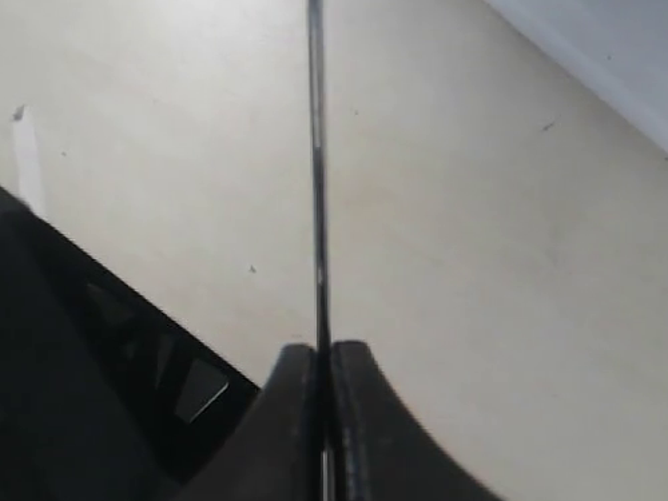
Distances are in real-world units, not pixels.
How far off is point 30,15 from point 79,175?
9.9 cm.
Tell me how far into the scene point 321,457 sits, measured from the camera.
10.1 cm.
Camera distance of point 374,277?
27.3 cm.
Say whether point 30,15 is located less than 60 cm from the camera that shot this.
Yes.
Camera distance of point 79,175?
36.0 cm.
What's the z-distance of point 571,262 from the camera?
23.3 cm.
